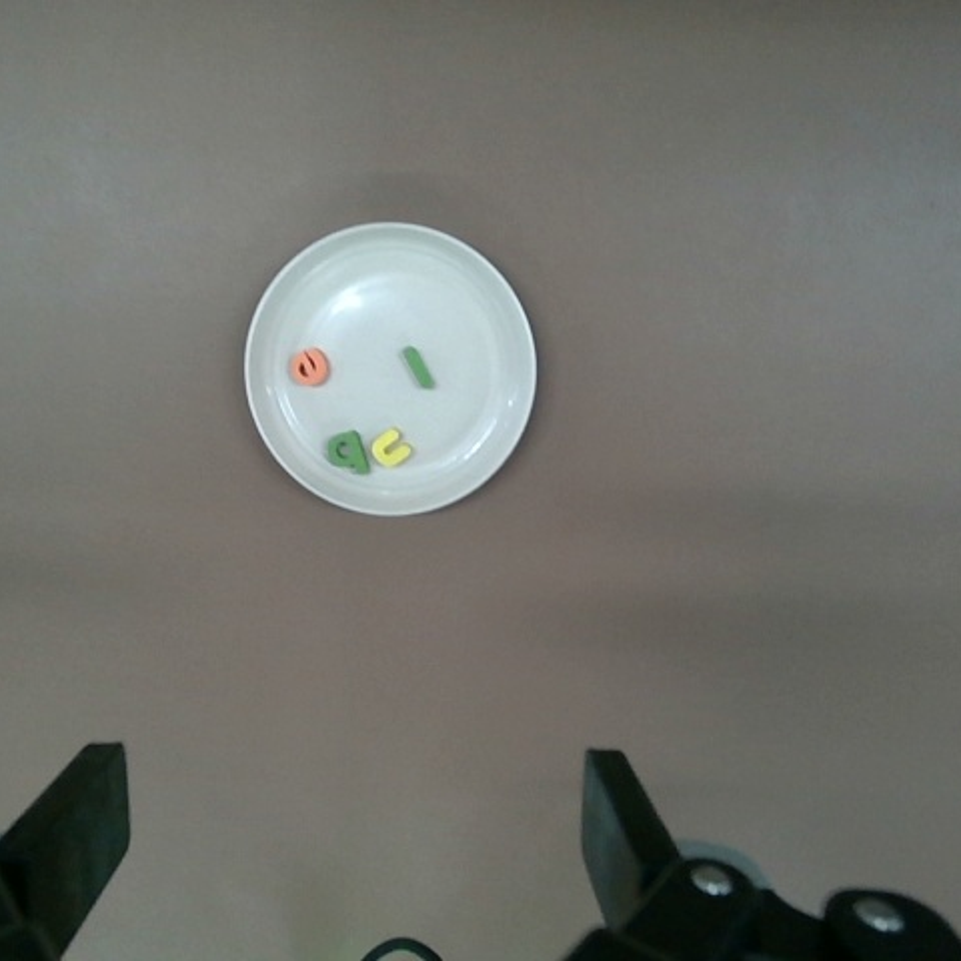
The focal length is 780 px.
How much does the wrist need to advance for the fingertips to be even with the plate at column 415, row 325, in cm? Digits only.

39.3

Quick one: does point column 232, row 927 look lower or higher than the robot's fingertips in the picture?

lower

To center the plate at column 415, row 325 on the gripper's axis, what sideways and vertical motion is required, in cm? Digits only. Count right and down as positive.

(1.6, -12.5)

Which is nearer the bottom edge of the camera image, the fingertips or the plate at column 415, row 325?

the fingertips

